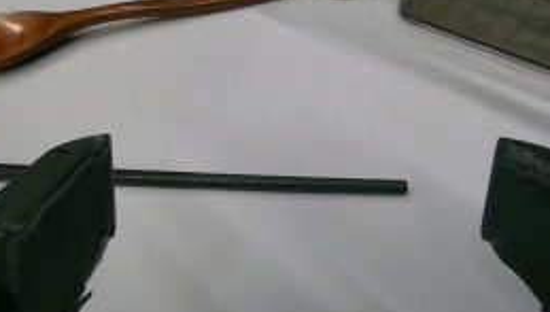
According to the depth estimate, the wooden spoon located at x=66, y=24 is 0.210 meters from the camera.
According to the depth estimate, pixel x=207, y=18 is 0.221 meters from the camera.
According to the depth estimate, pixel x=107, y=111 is 0.186 meters from the camera.
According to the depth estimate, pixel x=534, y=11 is 0.172 meters from the camera.
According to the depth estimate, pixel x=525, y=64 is 0.184 meters from the camera.
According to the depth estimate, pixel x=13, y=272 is 0.061 meters from the camera.
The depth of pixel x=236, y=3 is 0.223 meters.
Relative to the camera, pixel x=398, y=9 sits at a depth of 0.213 meters.
